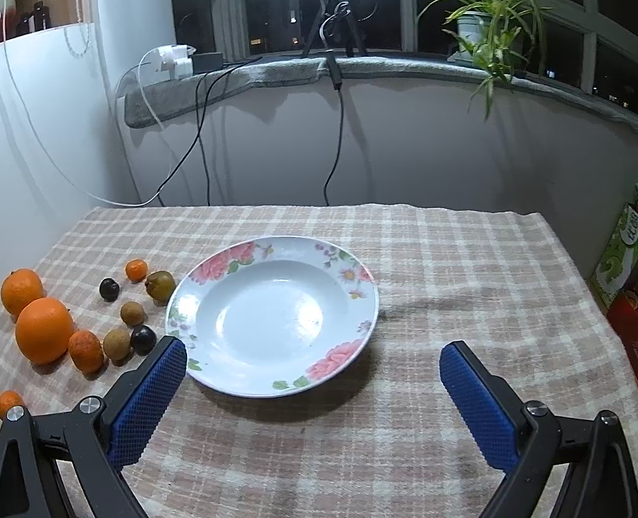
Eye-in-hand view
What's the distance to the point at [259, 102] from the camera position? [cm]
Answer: 48.4
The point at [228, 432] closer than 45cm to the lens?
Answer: Yes
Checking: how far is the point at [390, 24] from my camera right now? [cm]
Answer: 92.5
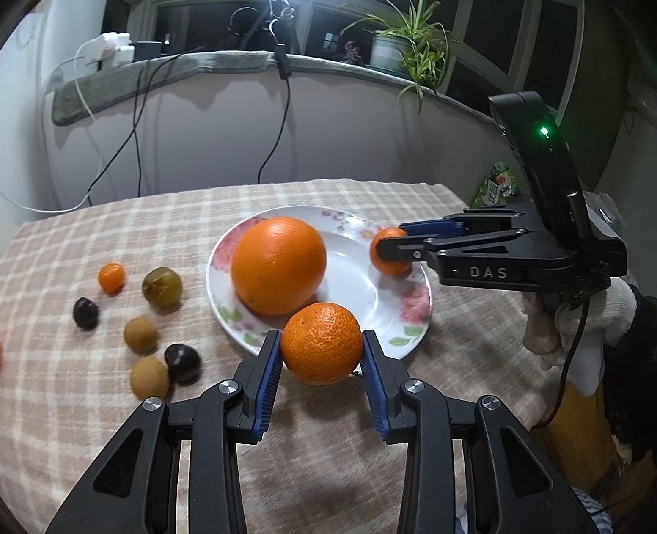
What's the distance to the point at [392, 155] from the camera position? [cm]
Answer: 57.5
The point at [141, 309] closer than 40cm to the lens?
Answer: Yes
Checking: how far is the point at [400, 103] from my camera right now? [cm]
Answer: 47.5
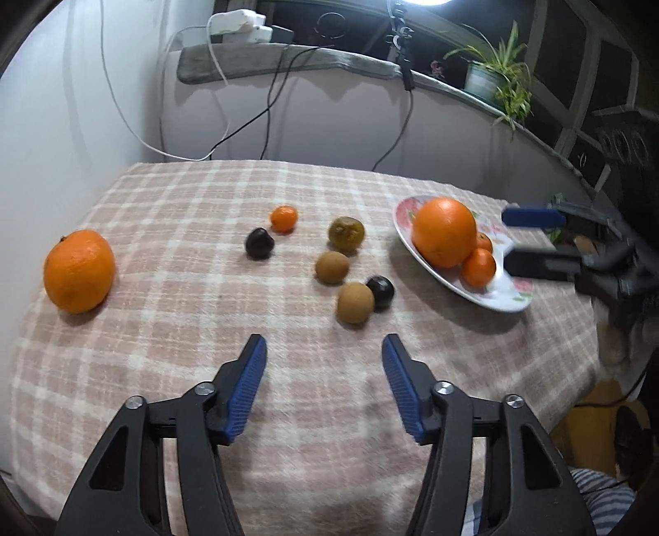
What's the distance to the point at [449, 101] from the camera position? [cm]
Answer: 41.6
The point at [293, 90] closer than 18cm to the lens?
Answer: No
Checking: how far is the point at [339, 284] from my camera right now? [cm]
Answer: 20.6
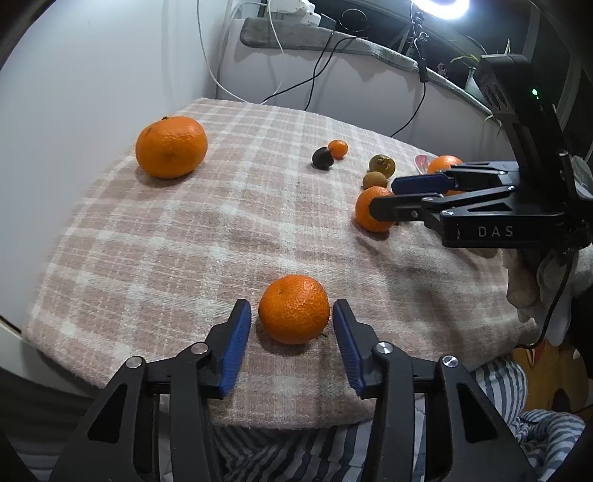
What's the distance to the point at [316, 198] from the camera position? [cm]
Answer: 20.8
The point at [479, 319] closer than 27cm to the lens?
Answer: Yes
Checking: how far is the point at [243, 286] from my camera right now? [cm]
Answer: 13.8
